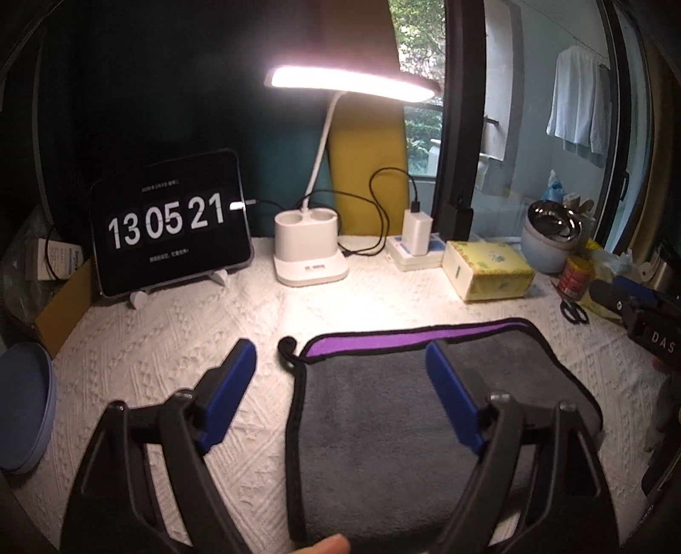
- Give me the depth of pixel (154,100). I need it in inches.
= 10.0
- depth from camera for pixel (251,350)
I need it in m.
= 0.104
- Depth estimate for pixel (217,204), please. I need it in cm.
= 34.1
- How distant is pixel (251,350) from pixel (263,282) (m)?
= 0.256
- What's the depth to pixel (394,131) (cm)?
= 32.0
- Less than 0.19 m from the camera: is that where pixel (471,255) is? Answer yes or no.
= No
